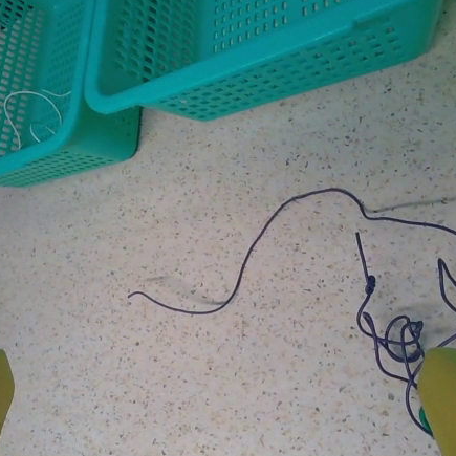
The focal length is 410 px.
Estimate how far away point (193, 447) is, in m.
0.301
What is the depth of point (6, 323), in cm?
46.5
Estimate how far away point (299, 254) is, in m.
0.295
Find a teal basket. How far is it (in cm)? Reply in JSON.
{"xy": [198, 39], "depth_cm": 40.0}
